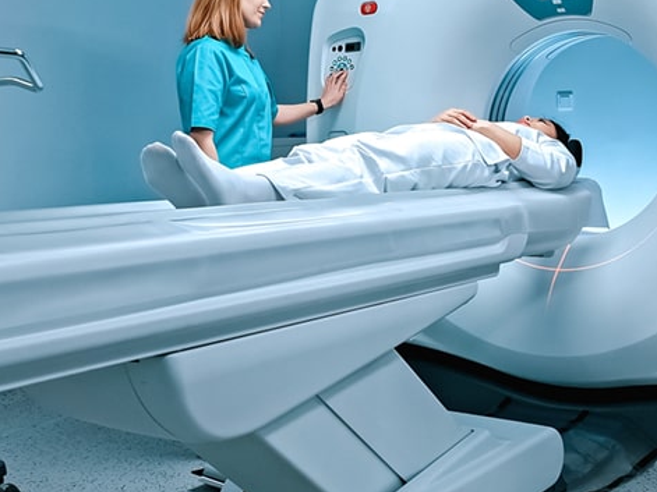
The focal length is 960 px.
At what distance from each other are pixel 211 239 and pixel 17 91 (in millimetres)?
1759

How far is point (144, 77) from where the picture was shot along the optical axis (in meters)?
3.17

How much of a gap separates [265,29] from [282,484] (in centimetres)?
299

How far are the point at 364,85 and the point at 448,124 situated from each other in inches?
18.4

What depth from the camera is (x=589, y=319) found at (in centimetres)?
214

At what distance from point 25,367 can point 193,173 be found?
60 cm

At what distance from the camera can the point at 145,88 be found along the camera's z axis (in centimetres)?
317

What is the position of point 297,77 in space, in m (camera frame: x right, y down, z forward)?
(-0.14, -0.75, 4.22)

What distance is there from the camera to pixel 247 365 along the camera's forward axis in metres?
1.19

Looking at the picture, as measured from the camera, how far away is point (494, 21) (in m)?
2.31

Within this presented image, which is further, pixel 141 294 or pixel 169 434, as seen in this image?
pixel 169 434

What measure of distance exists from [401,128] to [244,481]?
2.79 ft

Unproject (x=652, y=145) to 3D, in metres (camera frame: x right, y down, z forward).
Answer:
(0.81, -0.25, 2.43)

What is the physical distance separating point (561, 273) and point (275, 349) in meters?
1.11

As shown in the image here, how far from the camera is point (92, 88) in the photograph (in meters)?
2.92

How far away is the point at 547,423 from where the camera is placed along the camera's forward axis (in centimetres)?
220

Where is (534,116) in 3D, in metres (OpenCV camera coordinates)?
(0.55, -0.35, 2.57)

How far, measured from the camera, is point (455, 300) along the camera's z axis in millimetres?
1611

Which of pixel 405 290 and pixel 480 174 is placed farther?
pixel 480 174

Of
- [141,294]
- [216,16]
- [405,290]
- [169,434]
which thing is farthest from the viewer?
[216,16]

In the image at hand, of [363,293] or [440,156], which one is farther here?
[440,156]

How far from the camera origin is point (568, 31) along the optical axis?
228 centimetres

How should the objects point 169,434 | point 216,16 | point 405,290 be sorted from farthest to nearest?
1. point 216,16
2. point 405,290
3. point 169,434
